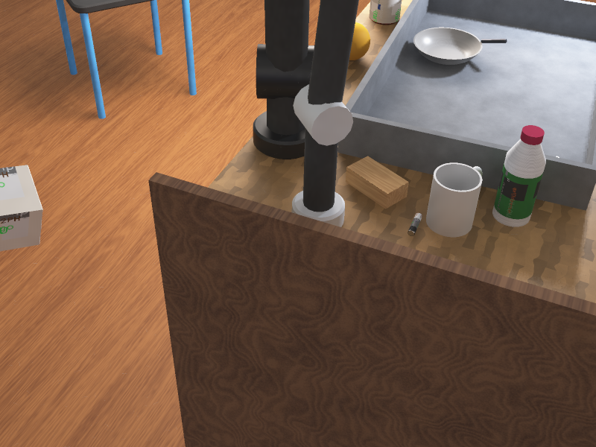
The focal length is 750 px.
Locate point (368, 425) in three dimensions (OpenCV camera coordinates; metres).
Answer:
(0.108, 0.308, 1.152)

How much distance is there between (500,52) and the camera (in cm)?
152.5

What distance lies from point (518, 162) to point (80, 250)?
1.634 meters

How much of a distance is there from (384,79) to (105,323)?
1.142 m

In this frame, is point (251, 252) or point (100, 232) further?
point (100, 232)

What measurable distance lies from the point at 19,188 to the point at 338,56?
1.360ft

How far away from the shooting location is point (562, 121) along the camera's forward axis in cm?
133.5

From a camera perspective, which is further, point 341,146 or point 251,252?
point 341,146

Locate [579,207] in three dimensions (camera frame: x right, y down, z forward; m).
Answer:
(0.430, -0.024, 1.151)

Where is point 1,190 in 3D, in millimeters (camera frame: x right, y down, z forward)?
(-348, -39, 884)

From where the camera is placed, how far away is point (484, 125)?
1319 mm

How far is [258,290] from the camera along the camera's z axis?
1066mm

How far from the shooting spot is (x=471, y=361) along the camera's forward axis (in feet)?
3.199

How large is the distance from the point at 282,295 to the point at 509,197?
35.7cm

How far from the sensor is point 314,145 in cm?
101.0

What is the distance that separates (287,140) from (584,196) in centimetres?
46.4

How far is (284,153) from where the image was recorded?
4.014 ft

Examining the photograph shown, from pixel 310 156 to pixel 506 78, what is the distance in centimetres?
59.9

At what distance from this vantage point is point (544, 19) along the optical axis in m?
1.589

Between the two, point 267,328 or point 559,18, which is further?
point 559,18

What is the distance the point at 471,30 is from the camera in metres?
1.598

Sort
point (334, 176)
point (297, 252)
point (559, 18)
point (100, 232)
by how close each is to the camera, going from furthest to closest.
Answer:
point (100, 232), point (559, 18), point (334, 176), point (297, 252)

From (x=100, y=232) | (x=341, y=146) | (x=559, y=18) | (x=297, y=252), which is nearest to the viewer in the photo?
(x=297, y=252)
